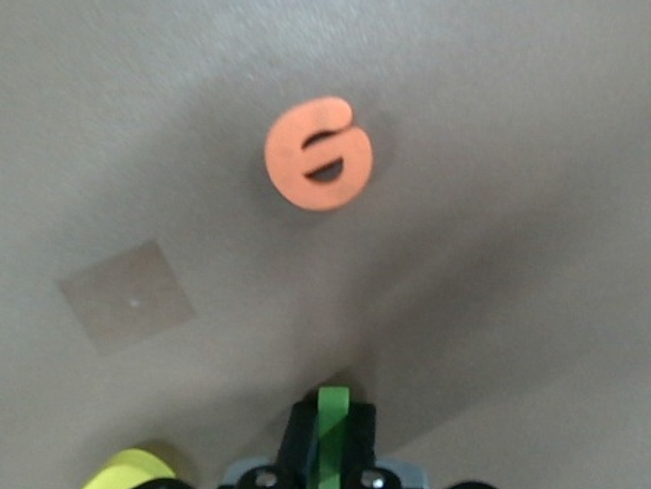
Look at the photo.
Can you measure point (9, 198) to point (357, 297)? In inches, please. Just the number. 3.7
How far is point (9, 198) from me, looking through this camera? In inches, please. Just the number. 5.9
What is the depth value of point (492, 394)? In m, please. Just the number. 0.156
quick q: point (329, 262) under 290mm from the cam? yes
